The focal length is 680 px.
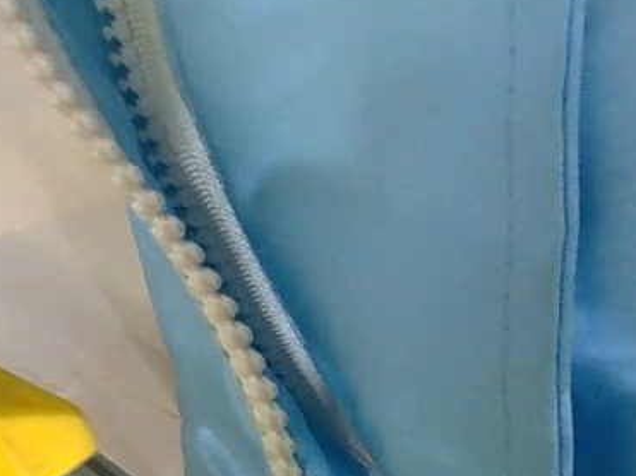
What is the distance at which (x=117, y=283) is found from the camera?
23.3cm

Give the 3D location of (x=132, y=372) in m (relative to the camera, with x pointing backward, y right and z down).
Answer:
(-0.249, -0.070, 0.051)

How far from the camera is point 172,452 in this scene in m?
0.252

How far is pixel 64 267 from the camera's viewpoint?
0.254 m

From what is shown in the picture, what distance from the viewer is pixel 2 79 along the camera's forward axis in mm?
234

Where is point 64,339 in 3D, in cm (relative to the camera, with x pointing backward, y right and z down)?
(-27.6, -10.7, 4.3)

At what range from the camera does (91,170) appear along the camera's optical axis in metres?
0.219

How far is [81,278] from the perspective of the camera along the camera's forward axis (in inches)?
9.80

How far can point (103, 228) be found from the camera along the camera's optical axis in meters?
0.226

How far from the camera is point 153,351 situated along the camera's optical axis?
0.767 ft

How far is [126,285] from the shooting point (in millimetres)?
230
